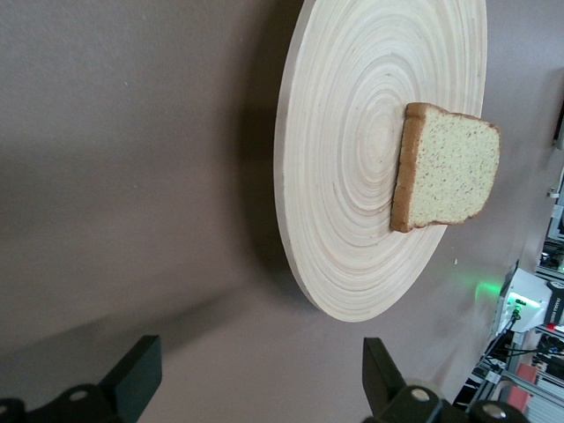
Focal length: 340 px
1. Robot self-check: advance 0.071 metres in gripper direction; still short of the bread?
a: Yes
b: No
a
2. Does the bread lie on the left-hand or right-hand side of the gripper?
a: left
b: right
b
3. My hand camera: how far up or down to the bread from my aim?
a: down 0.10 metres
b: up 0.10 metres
b
